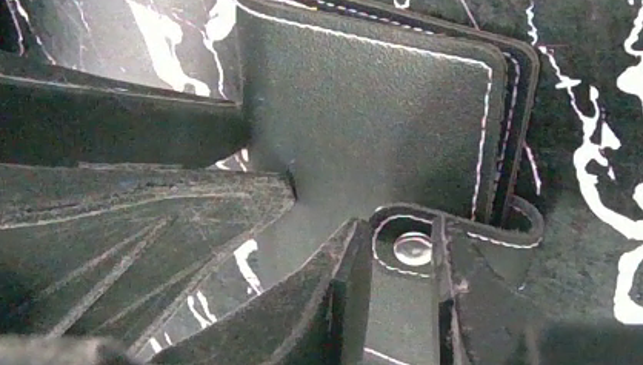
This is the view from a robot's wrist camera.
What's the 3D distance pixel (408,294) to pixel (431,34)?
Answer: 0.073 metres
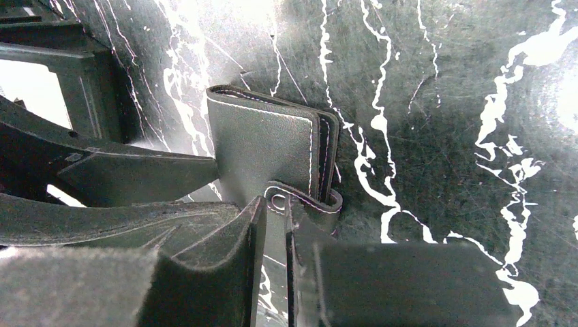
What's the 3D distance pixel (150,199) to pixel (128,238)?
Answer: 0.060 metres
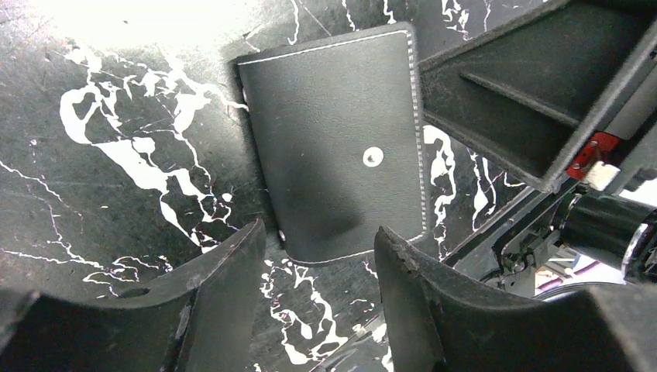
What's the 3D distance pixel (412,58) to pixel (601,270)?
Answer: 0.428 metres
